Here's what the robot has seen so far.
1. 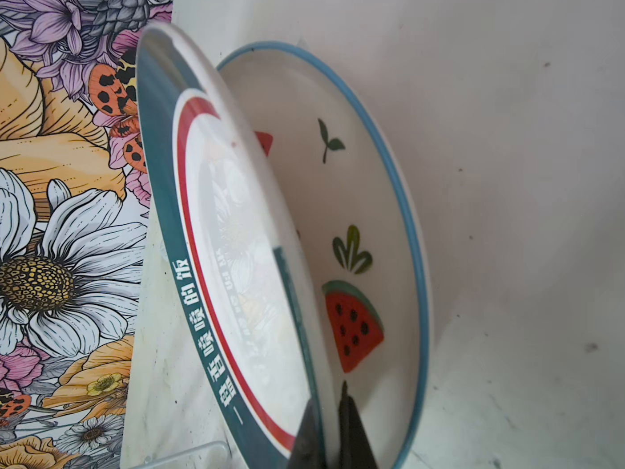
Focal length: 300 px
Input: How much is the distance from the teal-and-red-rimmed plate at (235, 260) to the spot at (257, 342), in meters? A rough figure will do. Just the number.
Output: 0.04
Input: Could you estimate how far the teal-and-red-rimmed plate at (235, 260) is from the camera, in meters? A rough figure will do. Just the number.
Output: 0.18
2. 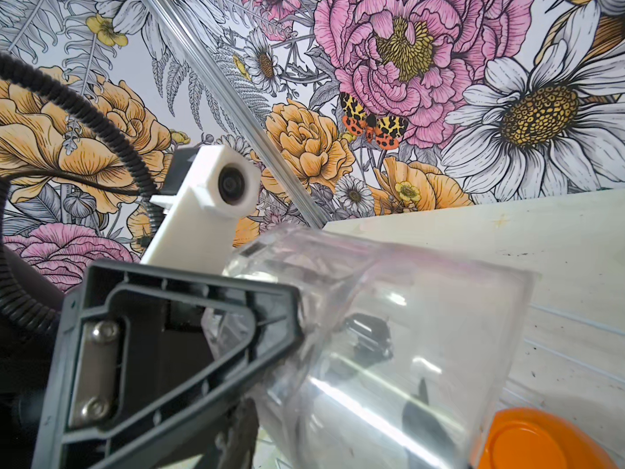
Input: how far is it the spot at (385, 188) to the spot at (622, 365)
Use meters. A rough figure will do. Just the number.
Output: 0.52
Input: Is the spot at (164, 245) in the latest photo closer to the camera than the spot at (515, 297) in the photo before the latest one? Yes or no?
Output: no
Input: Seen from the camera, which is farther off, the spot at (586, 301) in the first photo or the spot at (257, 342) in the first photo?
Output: spot at (257, 342) in the first photo
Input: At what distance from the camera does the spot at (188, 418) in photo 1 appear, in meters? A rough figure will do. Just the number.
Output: 0.35
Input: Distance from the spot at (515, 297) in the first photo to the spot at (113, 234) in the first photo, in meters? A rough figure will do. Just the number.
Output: 0.53
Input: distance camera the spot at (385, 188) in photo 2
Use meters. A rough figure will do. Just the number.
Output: 0.73
